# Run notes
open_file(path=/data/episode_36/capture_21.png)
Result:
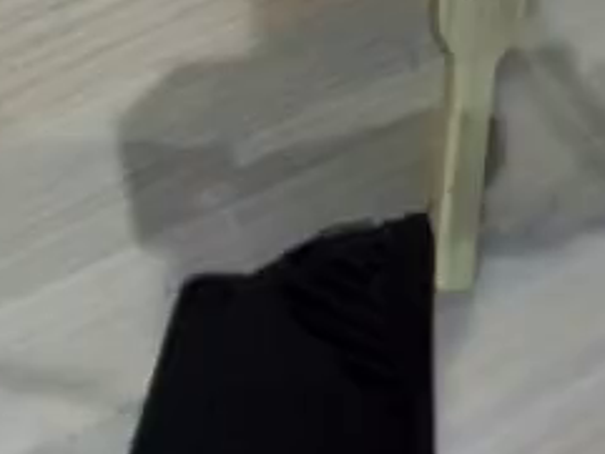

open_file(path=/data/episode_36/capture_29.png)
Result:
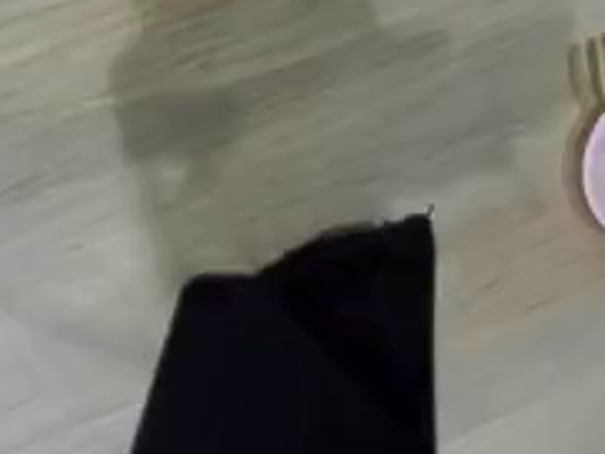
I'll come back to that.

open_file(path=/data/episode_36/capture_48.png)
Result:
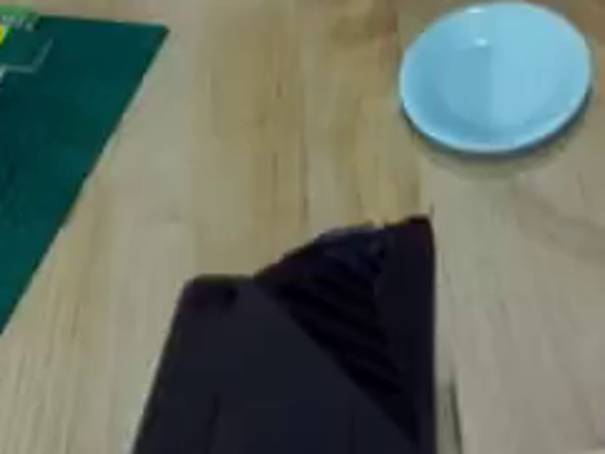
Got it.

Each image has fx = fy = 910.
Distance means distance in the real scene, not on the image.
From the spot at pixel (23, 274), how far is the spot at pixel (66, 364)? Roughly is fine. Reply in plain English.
Approximately 5cm.

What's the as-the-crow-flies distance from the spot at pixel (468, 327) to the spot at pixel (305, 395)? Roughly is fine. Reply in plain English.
Around 21cm.

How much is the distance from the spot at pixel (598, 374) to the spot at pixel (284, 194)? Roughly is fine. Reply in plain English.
I'd say 15cm.

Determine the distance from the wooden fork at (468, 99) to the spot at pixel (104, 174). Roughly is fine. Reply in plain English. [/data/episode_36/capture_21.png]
Around 11cm.

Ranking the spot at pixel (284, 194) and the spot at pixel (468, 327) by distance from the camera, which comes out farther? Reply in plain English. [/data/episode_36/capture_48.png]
The spot at pixel (284, 194) lies farther out.

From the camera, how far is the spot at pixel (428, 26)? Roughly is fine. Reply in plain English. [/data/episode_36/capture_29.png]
It's roughly 39cm from the lens.

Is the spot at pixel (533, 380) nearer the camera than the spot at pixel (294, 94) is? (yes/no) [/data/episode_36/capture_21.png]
no

